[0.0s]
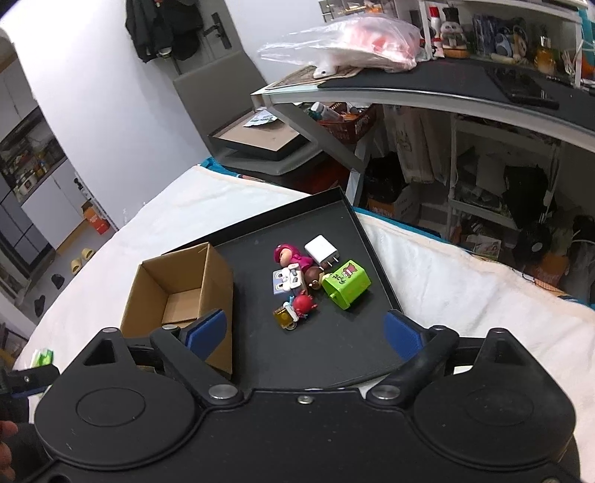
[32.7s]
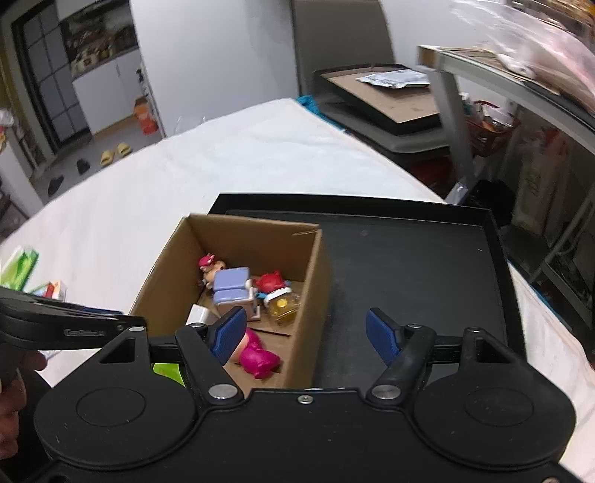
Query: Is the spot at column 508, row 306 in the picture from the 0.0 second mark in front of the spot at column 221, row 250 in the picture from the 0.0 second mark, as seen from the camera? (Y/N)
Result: Y
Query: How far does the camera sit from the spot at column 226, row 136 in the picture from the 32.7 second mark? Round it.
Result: 61 cm
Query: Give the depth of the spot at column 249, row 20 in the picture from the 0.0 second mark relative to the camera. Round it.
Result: 85 cm
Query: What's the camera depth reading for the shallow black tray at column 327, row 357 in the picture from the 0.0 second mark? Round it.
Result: 34 cm
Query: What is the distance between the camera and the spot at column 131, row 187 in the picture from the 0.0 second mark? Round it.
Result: 151 cm
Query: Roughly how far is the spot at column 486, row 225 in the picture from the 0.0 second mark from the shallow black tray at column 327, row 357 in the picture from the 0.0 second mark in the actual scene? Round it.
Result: 71 cm
